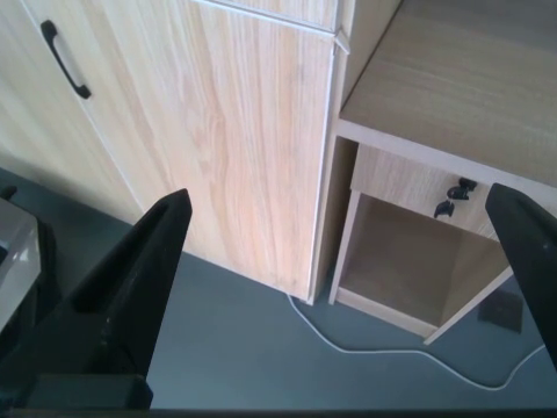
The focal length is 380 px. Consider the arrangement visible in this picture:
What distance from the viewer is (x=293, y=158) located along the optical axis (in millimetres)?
544

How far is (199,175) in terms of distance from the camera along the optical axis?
69.1cm

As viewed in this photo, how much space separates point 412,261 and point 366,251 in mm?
123

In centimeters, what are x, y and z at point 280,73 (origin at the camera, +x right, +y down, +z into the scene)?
(0.4, -15.2, 43.7)

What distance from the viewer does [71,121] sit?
73.9 centimetres

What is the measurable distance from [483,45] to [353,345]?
75.7 centimetres

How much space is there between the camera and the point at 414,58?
525 mm

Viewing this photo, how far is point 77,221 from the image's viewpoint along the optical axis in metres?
1.244

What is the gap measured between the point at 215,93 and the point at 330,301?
0.701 meters

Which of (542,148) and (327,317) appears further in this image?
(327,317)

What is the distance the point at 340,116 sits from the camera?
1.526 ft

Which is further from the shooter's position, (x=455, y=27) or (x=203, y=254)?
(x=203, y=254)

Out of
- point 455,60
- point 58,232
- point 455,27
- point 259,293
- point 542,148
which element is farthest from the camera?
point 58,232

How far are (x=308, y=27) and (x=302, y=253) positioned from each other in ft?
1.556

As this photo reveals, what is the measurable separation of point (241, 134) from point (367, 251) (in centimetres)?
57.1

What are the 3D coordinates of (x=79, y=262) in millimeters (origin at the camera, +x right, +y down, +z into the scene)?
(-583, 161, 1160)

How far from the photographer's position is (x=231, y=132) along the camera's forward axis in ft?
1.828

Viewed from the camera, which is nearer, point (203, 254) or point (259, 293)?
point (203, 254)

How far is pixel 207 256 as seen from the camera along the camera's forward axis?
99.4cm

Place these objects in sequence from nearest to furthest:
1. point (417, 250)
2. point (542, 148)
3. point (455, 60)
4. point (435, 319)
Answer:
point (542, 148) < point (455, 60) < point (435, 319) < point (417, 250)

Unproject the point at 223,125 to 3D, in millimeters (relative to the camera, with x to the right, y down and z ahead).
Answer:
(-76, -116, 553)

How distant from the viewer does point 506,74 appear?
19.87 inches

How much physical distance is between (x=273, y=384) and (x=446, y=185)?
0.703m
